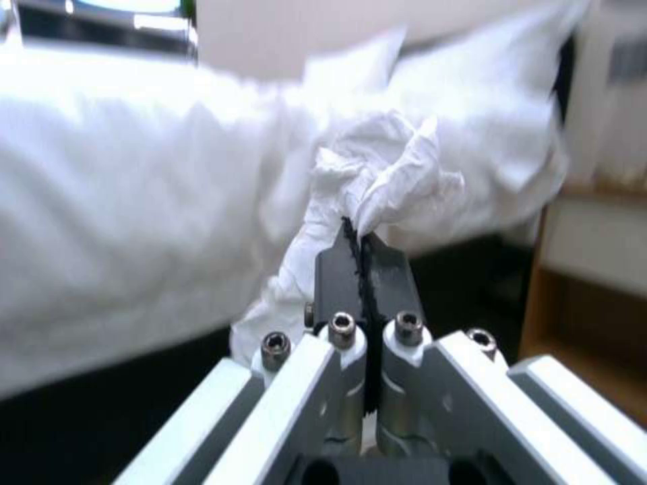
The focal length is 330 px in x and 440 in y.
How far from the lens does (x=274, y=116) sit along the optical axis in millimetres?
417

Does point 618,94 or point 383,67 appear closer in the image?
point 618,94

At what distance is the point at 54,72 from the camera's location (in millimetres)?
281

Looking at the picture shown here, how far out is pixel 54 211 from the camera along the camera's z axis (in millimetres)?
276

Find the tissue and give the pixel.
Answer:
[378,181]

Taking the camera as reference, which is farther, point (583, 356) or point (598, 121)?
point (598, 121)

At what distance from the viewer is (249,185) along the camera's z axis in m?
0.388

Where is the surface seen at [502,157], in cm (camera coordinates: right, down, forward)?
(37.7, -13.6, 69.6)

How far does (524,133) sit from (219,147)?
632mm

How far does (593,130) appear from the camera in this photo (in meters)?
1.075

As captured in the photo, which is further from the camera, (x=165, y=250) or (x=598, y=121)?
(x=598, y=121)

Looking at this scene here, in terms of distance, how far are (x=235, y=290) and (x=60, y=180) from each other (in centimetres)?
18.6

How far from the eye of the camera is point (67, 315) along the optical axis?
0.987ft

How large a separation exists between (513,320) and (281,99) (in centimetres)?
95.6

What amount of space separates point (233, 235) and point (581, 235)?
829 mm

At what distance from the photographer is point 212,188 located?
0.360m

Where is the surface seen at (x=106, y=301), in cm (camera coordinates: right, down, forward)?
(-21.2, 4.2, 31.5)

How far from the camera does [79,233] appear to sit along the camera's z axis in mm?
289
